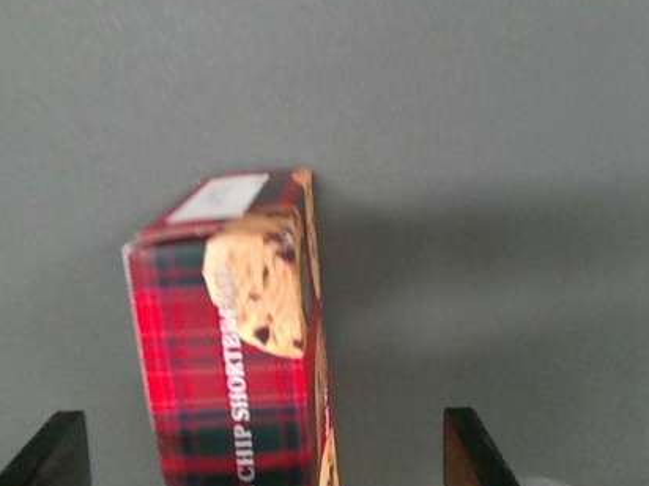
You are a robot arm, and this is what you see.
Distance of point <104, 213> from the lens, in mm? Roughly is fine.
~226 millimeters.
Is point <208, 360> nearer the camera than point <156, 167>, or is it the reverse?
Point <208, 360>.
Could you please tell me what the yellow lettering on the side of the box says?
The lettering is white rather than yellow, and the readable part says "CHIP SHORTBREAD".
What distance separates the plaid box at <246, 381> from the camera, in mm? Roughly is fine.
~147 millimeters.
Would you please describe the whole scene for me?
A red and dark plaid box with pictures of chocolate chip cookies and white lettering that includes "CHIP SHORTBREAD" is seen against a plain grey surface. Soft shadows fall to the right of the box. The dark tips of the gripper's fingers show at the bottom of the view.
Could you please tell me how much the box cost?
The photo can't show its price.
